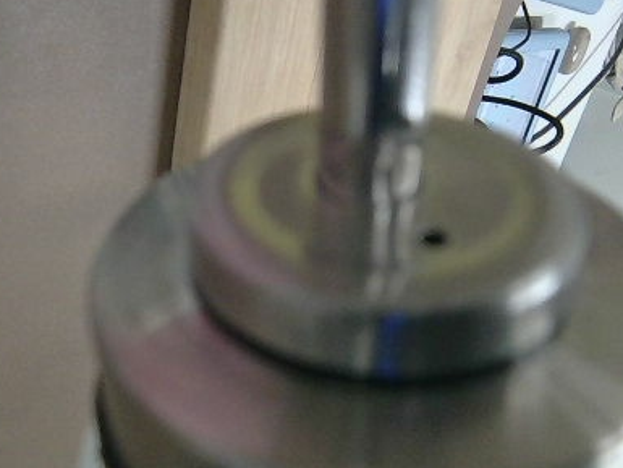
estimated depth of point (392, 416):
4.4 in
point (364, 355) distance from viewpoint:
4.4 in
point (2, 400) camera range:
11.2 in
